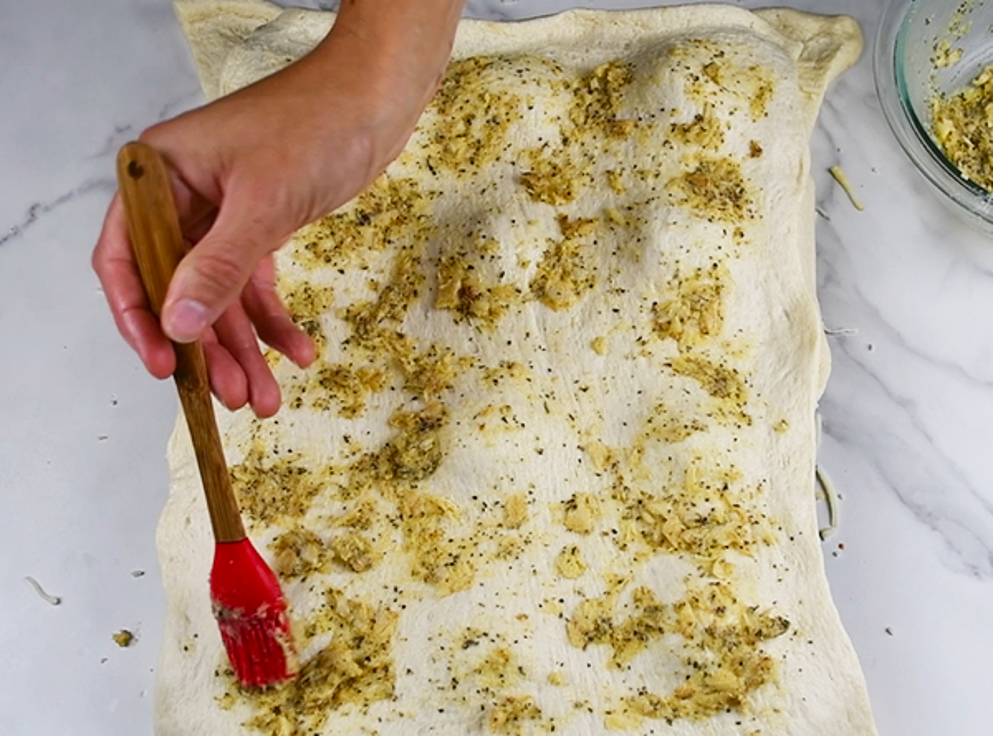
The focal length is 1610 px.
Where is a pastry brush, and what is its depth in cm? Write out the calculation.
Pixel: (232, 554)
Opposite edges: (133, 143), (267, 683)
Size in pixels = √((267 − 133)² + (683 − 143)²) = 556 px
True size ≈ 21.3 cm
Distance = focal length × true size ÷ size in pixels = 1610 × 21.3 ÷ 556 = 61.7 cm
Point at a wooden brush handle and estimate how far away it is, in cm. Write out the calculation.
Pixel: (191, 364)
Opposite edges: (131, 143), (230, 540)
Size in pixels = √((230 − 131)² + (540 − 143)²) = 409 px
True size ≈ 14.0 cm
Distance = focal length × true size ÷ size in pixels = 1610 × 14.0 ÷ 409 = 55.1 cm
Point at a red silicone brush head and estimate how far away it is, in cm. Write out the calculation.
Pixel: (252, 616)
Opposite edges: (230, 543), (270, 685)
Size in pixels = √((270 − 230)² + (685 − 543)²) = 148 px
True size ≈ 5.8 cm
Distance = focal length × true size ÷ size in pixels = 1610 × 5.8 ÷ 148 = 63.1 cm
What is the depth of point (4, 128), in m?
0.794
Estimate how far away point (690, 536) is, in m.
0.654
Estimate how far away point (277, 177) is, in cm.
56.7
